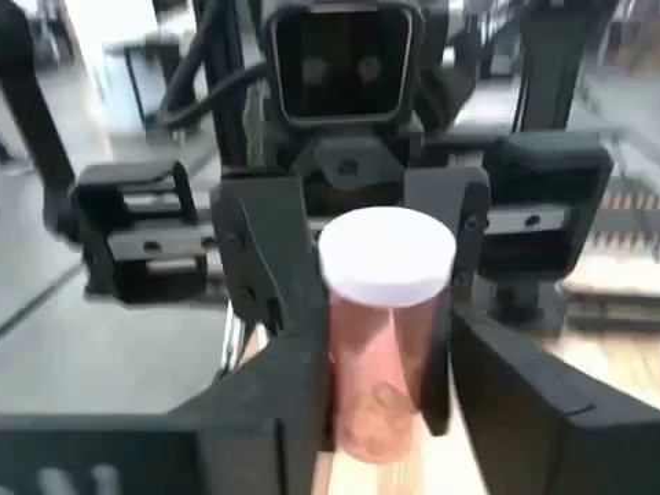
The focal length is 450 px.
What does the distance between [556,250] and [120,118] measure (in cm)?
454.7

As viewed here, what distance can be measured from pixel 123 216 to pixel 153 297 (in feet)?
0.111

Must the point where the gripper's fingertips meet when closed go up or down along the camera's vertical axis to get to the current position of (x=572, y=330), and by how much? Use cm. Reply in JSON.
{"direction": "down", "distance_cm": 9.5}

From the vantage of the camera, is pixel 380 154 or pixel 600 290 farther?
pixel 600 290

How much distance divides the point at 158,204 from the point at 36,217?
3.291 metres

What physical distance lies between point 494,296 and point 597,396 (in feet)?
1.900

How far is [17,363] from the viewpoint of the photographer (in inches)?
72.11

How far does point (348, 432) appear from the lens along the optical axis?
0.102 meters

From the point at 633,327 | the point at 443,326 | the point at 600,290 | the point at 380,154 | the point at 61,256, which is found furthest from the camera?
the point at 61,256

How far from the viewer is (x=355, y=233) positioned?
0.096 meters

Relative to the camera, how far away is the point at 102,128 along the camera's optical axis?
4308 millimetres

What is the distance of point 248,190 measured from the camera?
142 millimetres

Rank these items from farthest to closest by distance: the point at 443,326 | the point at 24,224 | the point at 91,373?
the point at 24,224
the point at 91,373
the point at 443,326

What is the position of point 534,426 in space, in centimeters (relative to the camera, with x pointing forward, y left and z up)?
(6.4, -3.0, -2.6)

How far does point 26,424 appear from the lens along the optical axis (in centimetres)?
3.7

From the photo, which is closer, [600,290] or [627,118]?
[600,290]

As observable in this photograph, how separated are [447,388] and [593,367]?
53.6 cm

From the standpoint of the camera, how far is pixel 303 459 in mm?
75

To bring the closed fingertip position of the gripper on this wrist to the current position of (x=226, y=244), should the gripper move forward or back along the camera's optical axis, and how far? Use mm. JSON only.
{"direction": "forward", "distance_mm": 40}

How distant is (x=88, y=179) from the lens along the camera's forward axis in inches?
5.90

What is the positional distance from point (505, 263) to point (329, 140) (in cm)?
8.9

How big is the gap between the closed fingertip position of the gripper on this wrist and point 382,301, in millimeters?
26

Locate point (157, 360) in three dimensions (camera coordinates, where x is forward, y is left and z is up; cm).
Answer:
(180.3, 68.6, -45.3)

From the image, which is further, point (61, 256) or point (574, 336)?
point (61, 256)

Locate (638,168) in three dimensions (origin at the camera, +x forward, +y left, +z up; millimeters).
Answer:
(3297, -2368, 607)

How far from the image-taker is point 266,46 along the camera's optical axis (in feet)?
0.486

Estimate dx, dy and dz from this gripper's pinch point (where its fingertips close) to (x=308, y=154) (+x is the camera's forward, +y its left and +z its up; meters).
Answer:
(0.058, 0.023, 0.054)
